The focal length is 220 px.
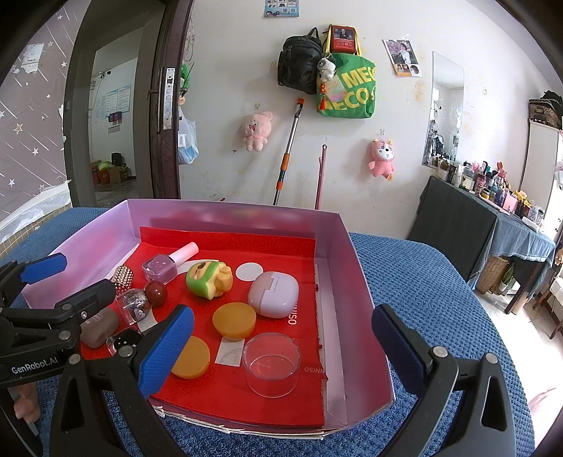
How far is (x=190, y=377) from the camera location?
12.2cm

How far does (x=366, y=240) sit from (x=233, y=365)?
0.289 metres

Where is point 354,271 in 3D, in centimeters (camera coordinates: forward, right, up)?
(17.0, 5.9, -2.2)

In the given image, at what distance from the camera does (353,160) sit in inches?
46.56

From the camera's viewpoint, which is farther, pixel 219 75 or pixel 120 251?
pixel 219 75

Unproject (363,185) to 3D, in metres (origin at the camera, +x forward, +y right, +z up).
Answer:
(1.250, 0.508, 0.369)

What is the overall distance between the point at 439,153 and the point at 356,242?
1.358m

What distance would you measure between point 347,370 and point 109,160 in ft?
16.424

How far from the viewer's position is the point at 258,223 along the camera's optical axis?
0.266 meters

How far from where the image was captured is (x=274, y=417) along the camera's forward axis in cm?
11.2

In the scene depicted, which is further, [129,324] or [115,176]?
[115,176]

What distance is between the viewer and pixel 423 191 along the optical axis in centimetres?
122.8

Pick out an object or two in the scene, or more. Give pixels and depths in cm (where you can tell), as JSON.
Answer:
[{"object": "orange lid", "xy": [234, 321], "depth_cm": 16.8}, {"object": "orange disc", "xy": [190, 356], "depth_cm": 13.4}, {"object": "clear cup", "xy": [273, 364]}, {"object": "pale lilac case", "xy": [273, 294], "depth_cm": 18.9}]

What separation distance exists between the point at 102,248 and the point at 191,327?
234 millimetres

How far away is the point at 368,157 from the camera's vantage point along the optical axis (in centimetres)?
116.4

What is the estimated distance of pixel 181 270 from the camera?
242mm

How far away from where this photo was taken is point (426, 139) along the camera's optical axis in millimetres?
1057

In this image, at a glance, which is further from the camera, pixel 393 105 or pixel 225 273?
pixel 393 105
